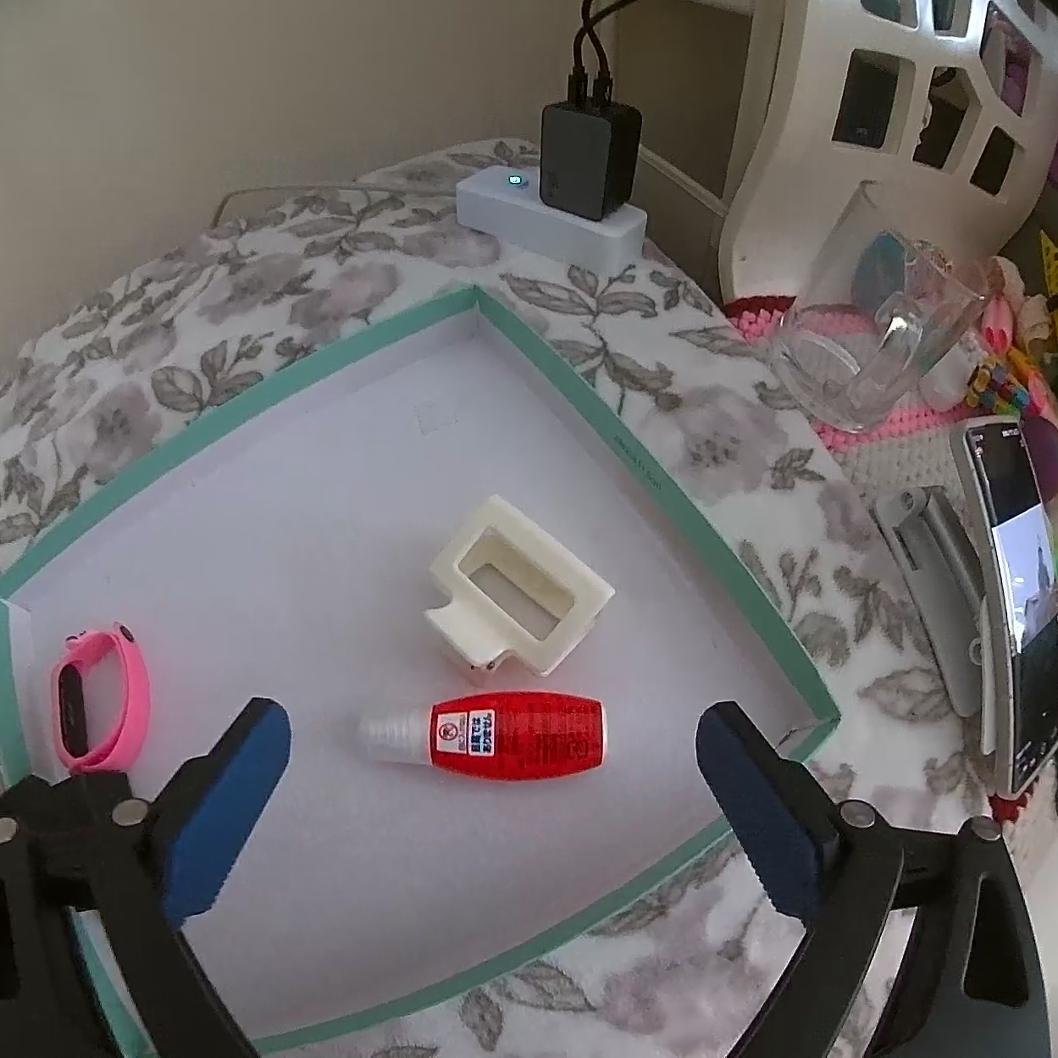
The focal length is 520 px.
To set a block down between the pink wristband at (x=114, y=754) and the power strip at (x=501, y=203) in the image, which side of the pink wristband at (x=114, y=754) should it go on, left or right? Answer: Right.
Should a centred tool travel away from or towards the left side of the frame to grab the pink wristband at (x=114, y=754)? Answer: Towards.
Would the power strip at (x=501, y=203) need a longer hook than the pink wristband at (x=114, y=754) to pull it in to the camera? Answer: Yes.
